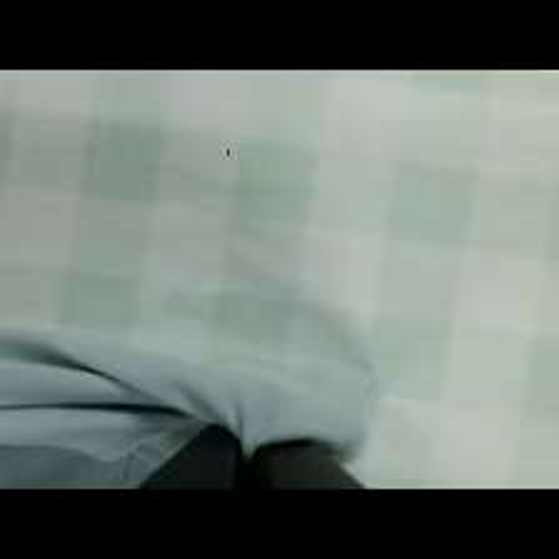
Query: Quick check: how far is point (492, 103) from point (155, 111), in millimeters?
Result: Roughly 172 mm.
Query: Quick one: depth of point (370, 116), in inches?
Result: About 11.6 in.
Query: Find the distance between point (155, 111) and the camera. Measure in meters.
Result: Roughly 0.296 m from the viewpoint.
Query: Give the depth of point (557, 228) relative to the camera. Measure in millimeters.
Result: That's 288 mm.
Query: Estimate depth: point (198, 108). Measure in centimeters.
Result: I'd say 29.5 cm.
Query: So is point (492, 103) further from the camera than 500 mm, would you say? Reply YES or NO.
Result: NO
